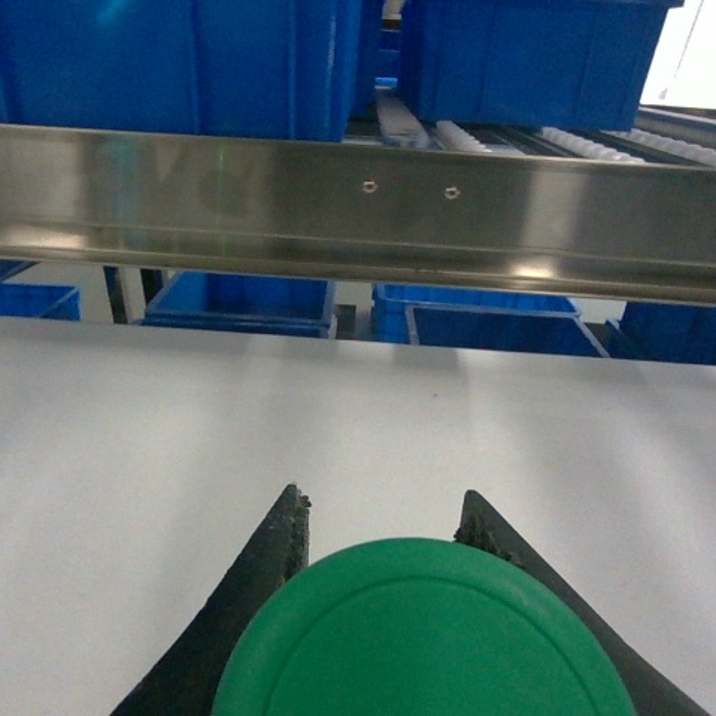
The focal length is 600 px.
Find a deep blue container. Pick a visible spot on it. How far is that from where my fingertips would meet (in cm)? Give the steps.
Where the fingertips would meet: pixel (379, 507), depth ≈ 10.1 cm
Deep blue container: pixel (458, 44), depth ≈ 83.3 cm
Ahead = object depth − fingertip depth = 83.3 − 10.1 = 73.2 cm
Right of the fingertips ≈ 17.6 cm
Down from the fingertips ≈ -48.3 cm
Straight-line distance = √(ahead² + right² + down²) = √(73.2² + 17.6² + (-48.3)²) = 89.4 cm
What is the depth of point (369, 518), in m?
0.384
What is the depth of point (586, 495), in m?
0.407
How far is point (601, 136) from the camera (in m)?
0.898
